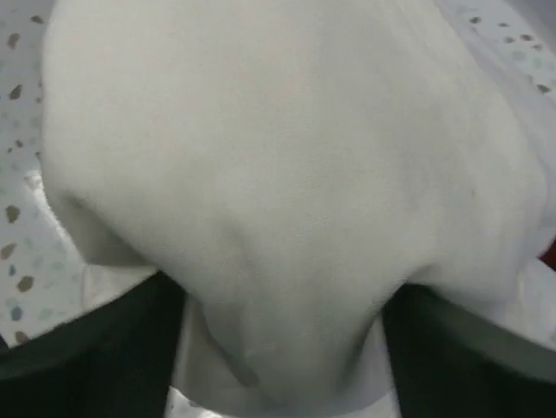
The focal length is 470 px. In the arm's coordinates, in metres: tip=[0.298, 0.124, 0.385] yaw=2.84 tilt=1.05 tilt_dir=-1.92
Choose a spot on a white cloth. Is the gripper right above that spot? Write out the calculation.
White cloth: at (274, 129)
Spot straight below the gripper: (281, 272)
Gap right in the image ≈ -0.005 m
Gap up in the image ≈ 0.030 m
Image right, in the arm's axes = (cos(yaw), sin(yaw)) = (cos(2.84), sin(2.84)) = (-0.955, 0.297)
Image up, in the arm's axes = (-sin(yaw), cos(yaw)) = (-0.297, -0.955)
Move = gap right · image right + gap up · image up = -0.005 · (-0.955, 0.297) + 0.030 · (-0.297, -0.955) = (-0.004, -0.030) m
Target = tip + move = (0.298, 0.124) + (-0.004, -0.030) = (0.294, 0.094) m
Length of the move = √((-0.004)² + (-0.030)²) = 0.030 m
Lined up (within 0.02 m)? 0.030 ≥ 0.02, so no
